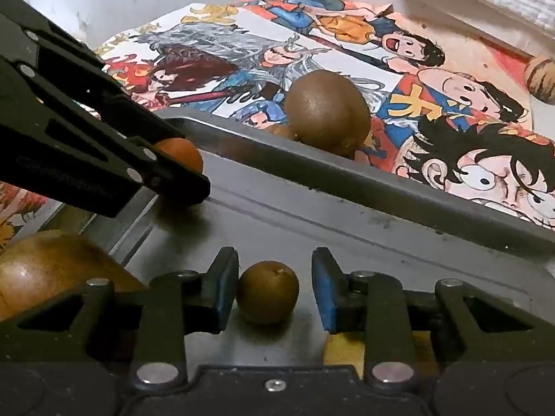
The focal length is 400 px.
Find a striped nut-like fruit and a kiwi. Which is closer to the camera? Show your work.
Striped nut-like fruit: at (544, 78), depth ≈ 37.2 cm
Kiwi: at (326, 109), depth ≈ 25.5 cm
Comparison: 25.5 < 37.2
Answer: kiwi
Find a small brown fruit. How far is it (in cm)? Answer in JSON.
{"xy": [266, 293], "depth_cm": 16.0}
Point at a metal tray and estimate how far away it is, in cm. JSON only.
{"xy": [281, 199], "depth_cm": 22.8}
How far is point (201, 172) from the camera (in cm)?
21.5
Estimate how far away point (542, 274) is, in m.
0.197
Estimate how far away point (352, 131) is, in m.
0.253
